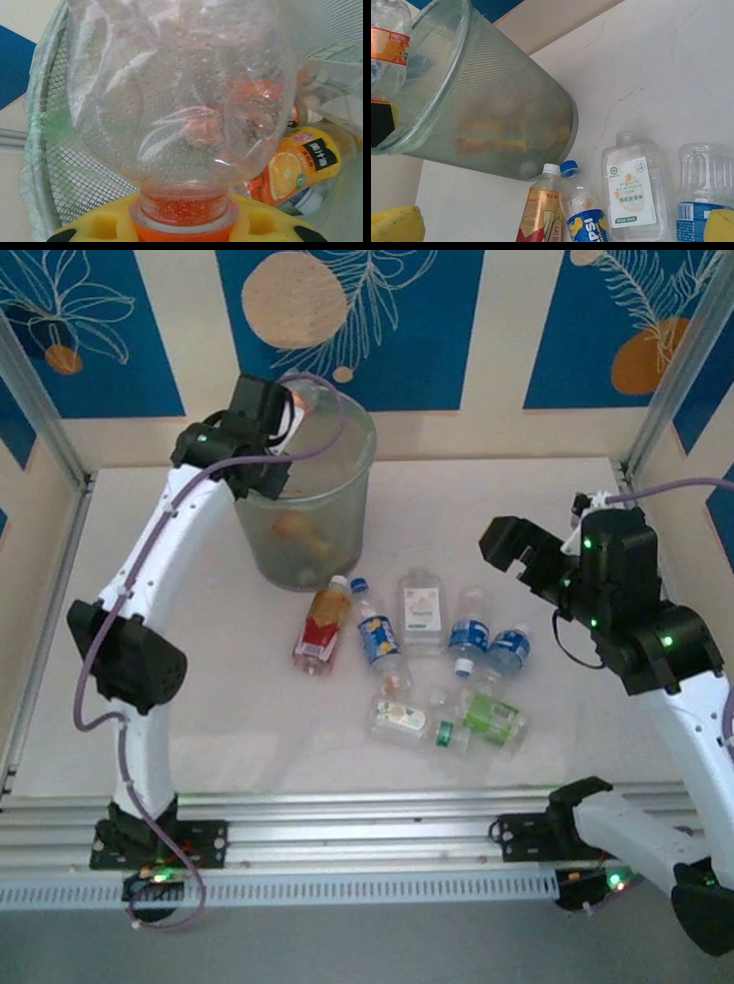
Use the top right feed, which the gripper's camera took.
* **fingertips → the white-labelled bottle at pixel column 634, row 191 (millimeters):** 306
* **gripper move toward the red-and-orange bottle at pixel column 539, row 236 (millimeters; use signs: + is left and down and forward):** 34, 280, 237
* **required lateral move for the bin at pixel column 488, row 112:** left
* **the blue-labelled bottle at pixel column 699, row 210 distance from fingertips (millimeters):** 274
